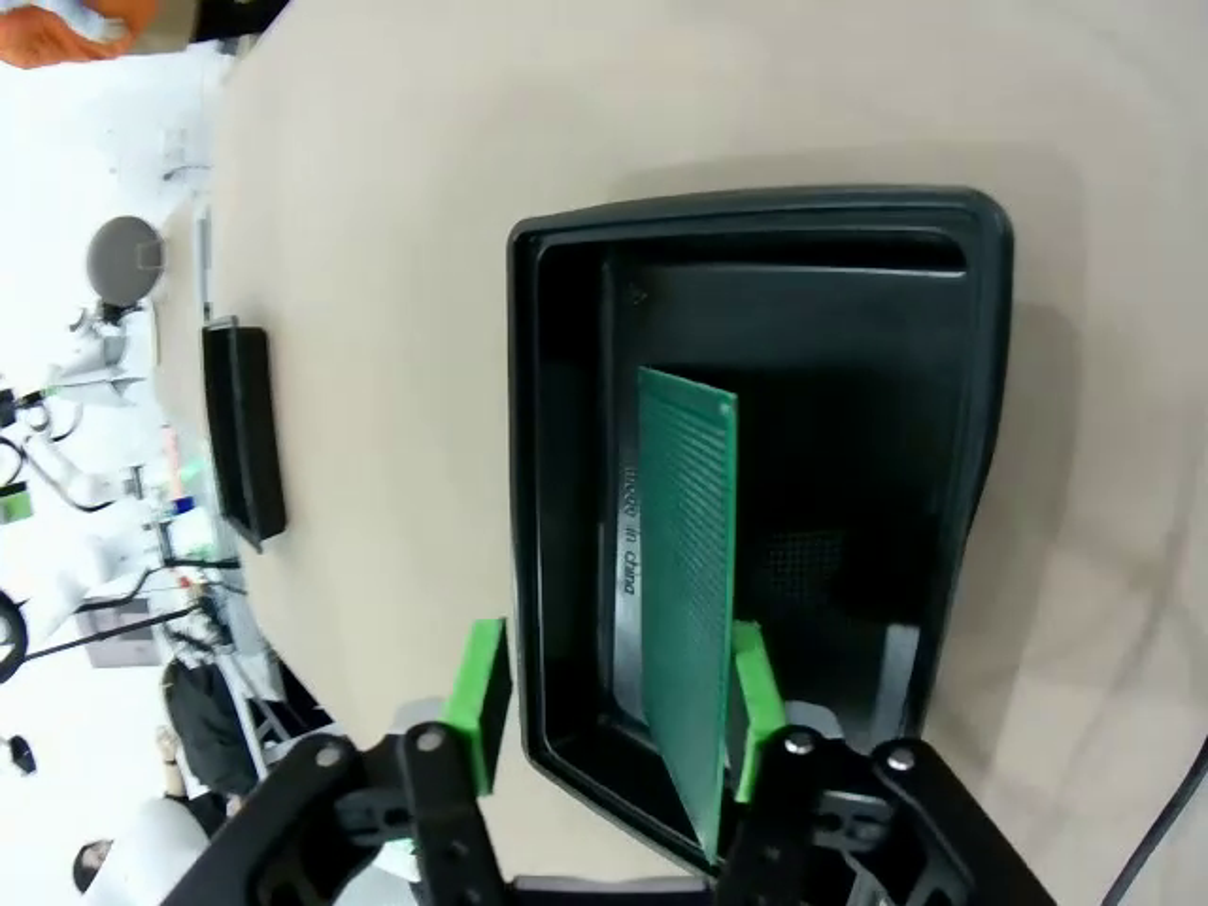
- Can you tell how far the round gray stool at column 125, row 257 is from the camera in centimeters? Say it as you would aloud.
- One hundred forty-five centimetres.
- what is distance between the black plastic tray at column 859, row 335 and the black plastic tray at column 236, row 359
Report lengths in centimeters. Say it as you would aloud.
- Forty-five centimetres.
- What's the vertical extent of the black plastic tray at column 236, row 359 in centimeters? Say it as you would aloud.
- Three centimetres.
